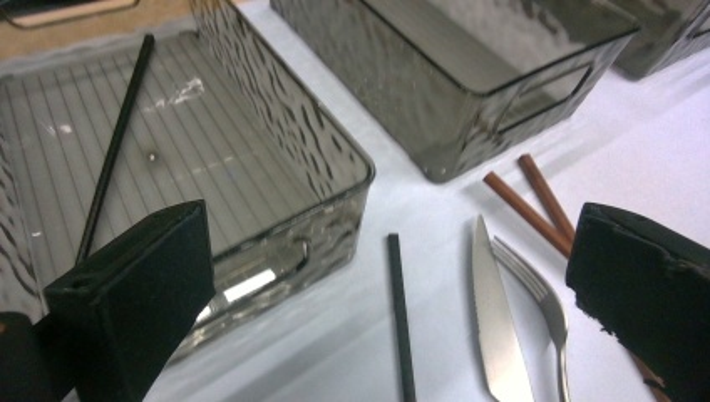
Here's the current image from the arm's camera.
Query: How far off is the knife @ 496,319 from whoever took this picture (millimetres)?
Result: 191 millimetres
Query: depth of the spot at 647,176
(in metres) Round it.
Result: 0.26 metres
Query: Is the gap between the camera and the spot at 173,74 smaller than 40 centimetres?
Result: Yes
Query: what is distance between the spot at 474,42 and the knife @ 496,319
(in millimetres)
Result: 260 millimetres
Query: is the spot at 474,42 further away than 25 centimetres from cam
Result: Yes
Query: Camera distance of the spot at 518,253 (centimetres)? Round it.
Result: 20 centimetres
